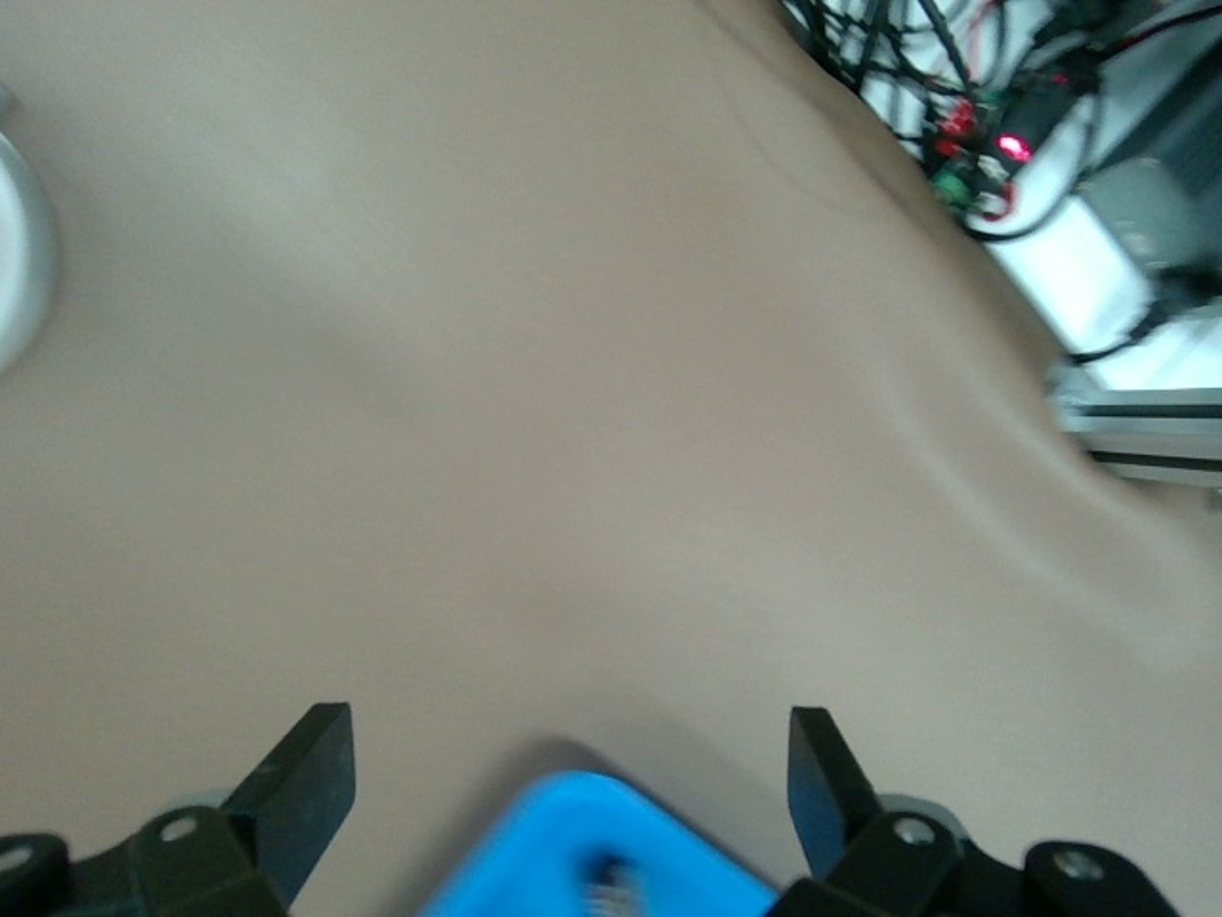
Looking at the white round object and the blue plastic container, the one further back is the blue plastic container.
